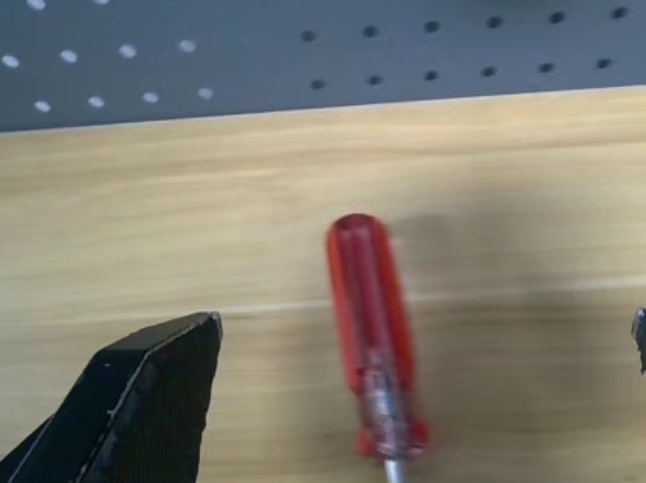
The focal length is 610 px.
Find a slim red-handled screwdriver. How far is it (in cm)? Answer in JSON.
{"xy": [375, 341], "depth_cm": 18.7}
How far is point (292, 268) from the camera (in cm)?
22.0
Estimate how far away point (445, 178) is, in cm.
23.9
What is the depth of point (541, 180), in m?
0.237
